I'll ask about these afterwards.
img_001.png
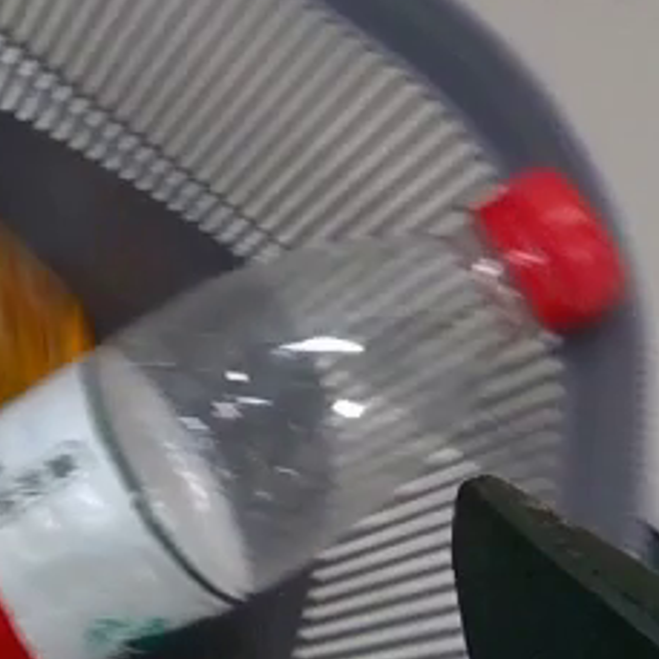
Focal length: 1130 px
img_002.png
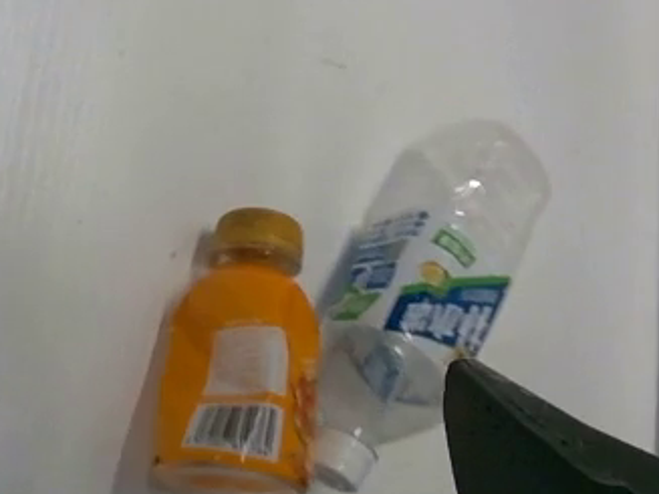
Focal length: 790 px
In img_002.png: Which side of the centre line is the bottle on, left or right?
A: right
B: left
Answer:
A: right
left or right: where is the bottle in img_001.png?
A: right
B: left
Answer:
B: left
